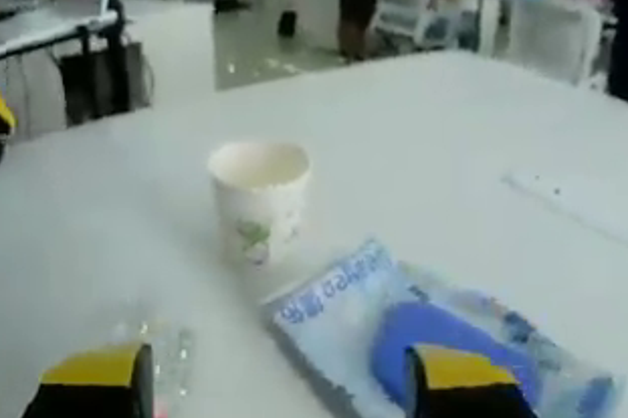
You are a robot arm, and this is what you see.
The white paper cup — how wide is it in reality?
approx. 5.7 centimetres
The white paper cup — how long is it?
approx. 8.8 centimetres
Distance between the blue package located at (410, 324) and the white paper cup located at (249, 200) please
approx. 12.7 centimetres
